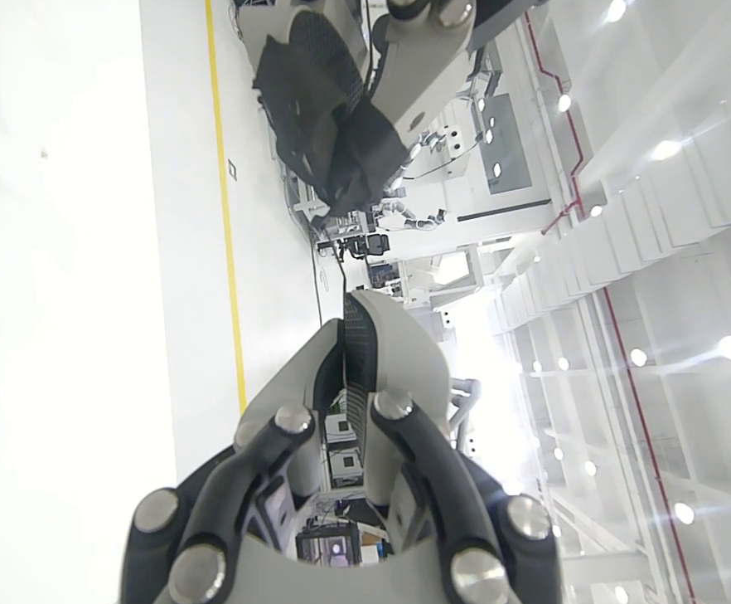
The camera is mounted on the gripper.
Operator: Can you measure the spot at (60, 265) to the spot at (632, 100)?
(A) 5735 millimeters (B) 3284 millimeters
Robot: (A) 5735 millimeters
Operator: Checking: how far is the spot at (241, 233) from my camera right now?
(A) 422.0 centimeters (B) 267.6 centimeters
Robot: (B) 267.6 centimeters
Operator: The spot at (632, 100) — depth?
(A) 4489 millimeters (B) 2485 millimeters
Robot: (A) 4489 millimeters
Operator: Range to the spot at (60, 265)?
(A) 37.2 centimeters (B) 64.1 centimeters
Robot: (A) 37.2 centimeters
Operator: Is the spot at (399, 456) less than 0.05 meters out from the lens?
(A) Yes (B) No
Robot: (B) No
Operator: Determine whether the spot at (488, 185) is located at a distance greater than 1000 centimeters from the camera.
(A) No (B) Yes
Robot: (A) No
